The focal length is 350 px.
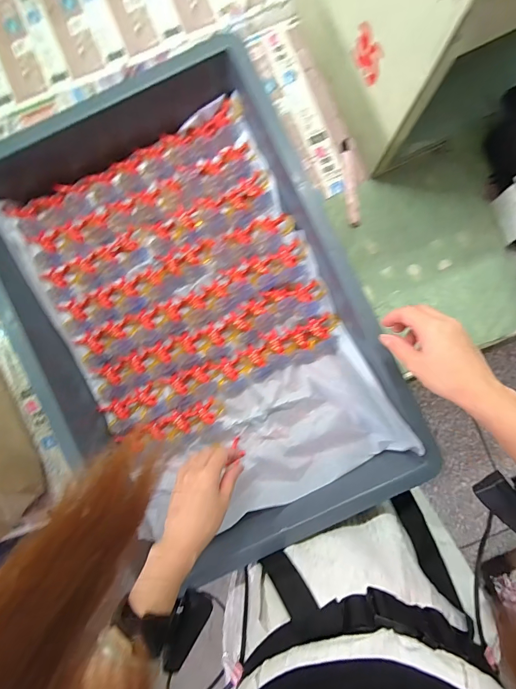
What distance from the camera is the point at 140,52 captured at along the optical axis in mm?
594

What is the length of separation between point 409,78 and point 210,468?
0.48m

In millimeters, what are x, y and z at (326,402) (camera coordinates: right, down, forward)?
(99, 89, 516)

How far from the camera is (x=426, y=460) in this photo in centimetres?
42.1

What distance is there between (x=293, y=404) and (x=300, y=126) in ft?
1.44

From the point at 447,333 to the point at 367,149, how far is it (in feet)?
1.16

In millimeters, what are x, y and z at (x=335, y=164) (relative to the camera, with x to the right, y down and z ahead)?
(121, -280, 574)

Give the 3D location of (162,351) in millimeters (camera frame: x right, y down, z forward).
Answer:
(-144, 14, 525)

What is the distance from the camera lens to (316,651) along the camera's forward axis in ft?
0.90

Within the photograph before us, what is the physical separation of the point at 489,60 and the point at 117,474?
81.8 cm

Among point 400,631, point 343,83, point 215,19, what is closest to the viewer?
point 400,631

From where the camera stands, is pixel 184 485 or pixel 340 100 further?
pixel 340 100

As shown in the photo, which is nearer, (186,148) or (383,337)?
(383,337)

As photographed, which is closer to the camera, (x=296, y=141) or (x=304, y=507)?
(x=304, y=507)

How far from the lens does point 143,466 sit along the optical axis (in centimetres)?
50.7

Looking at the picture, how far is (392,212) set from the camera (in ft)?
1.83

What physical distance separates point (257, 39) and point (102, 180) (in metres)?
0.34

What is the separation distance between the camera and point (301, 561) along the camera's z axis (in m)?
0.39

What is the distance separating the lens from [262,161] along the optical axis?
51.9 centimetres

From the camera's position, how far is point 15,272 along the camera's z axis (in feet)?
1.55

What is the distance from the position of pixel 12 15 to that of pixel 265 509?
871 millimetres

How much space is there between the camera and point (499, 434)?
0.30m

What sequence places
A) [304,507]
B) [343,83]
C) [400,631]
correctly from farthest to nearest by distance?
[343,83]
[304,507]
[400,631]
